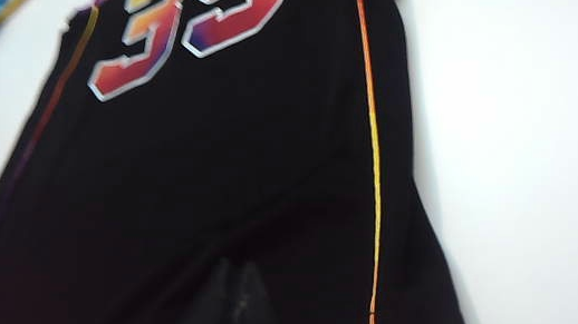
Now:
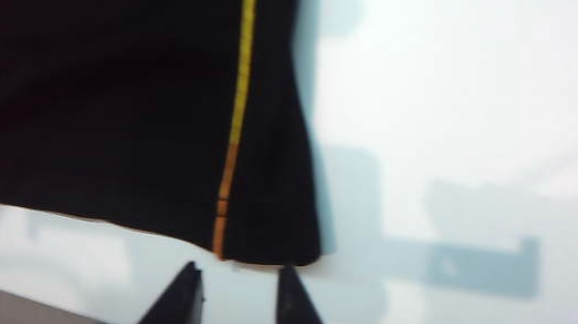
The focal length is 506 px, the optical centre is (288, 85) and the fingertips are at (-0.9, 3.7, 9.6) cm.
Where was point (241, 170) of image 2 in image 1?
[382, 283]
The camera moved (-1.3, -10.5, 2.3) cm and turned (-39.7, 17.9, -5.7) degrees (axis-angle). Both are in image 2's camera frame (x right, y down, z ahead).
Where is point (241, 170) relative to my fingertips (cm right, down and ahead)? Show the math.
In image 1: (382, 283)
Lens distortion: small
With the camera's turn undone = (382, 283) rotated by (39.7, -17.9, 5.7) degrees = (214, -85)
Shift in y = -85 − 170 = -255 px
Pixels from centre = -85 − 85 = -170 px
Depth = (focal length × move down − pixels from centre × move ahead) / shift = (506 × (-10.5) − (-170) × 2.3) / (-255) = (-5313 − (-391)) / (-255) = -4922 / (-255) = 19.3 cm
Right of the camera = (x − centre x) × depth / focal length = (241 − 288) × 19.3 / 506 = -1.8 cm
Down from the camera = (y − centre y) × depth / focal length = (170 − 85) × 19.3 / 506 = 3.2 cm
From the fingertips = (right, down, depth) − fingertips = (-1.8, 3.2, 19.3) − (-0.9, 3.7, 9.6) = (-0.9, -0.5, 9.7) cm
Between the fingers? no
